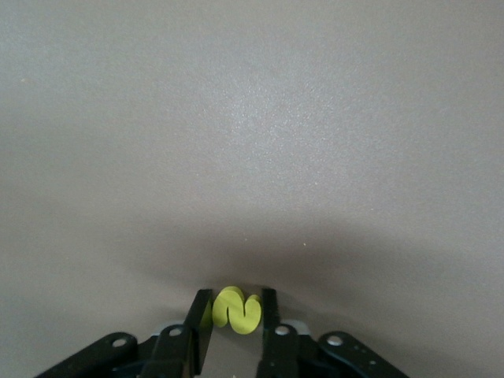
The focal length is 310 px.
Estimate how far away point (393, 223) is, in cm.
14.7
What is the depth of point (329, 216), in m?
0.15
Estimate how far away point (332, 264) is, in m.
0.15
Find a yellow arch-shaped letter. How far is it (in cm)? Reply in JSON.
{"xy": [230, 303], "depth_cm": 14.9}
